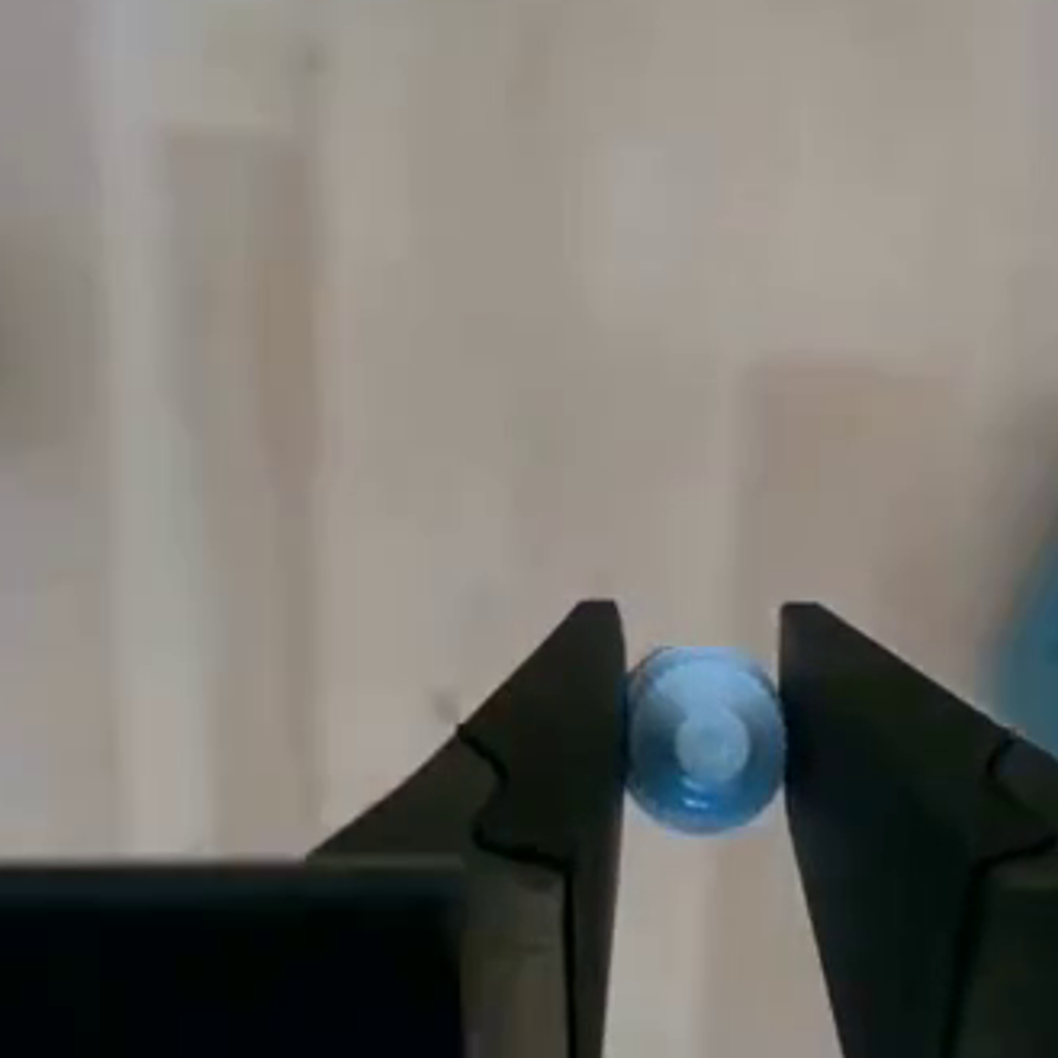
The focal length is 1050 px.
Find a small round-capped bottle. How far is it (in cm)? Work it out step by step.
Position in the image: (705, 741)
Endpoints: (704, 835), (709, 648)
Size in the image = √((709 - 704)² + (835 - 648)²) = 187 px
Real size ≈ 1.6 cm
Distance from the camera = focal length · real size / size in the image = 1050 · 1.6 / 187 = 9.0 cm
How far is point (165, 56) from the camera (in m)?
0.219
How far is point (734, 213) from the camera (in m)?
0.227
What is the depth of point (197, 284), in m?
0.227
